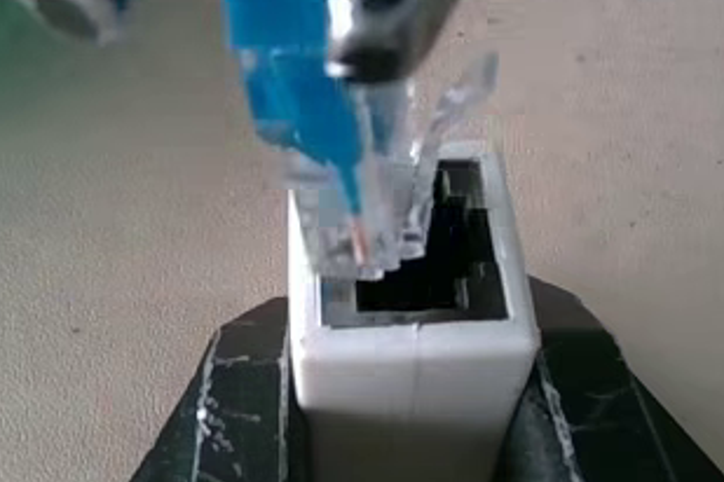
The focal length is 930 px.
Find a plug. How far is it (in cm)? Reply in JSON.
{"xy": [411, 359], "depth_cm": 6.6}
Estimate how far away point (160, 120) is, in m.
0.121
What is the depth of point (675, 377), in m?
0.093
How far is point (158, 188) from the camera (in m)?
0.114
